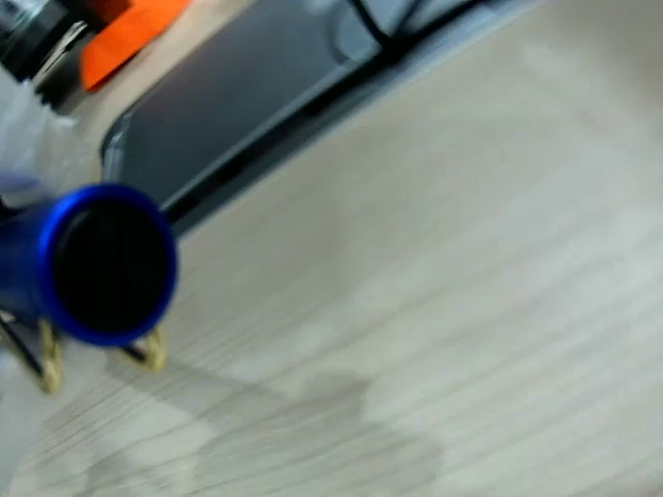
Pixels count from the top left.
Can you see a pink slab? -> no
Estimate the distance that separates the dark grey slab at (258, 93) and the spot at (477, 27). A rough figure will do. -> Best guess: 3 inches.
